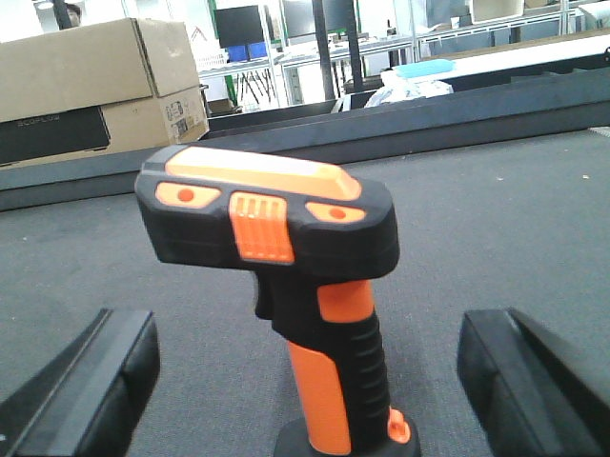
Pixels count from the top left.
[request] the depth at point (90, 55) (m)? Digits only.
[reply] 0.827
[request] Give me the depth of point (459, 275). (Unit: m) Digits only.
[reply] 0.426
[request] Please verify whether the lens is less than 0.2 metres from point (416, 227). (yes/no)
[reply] no
